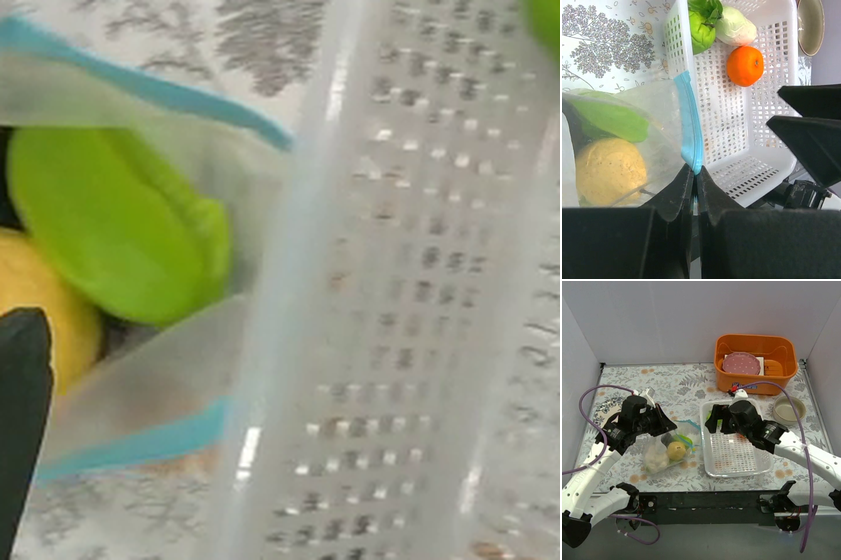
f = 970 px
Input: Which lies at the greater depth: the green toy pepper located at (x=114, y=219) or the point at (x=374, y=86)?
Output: green toy pepper located at (x=114, y=219)
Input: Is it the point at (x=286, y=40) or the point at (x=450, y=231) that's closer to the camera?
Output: point at (x=450, y=231)
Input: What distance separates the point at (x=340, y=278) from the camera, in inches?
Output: 10.1
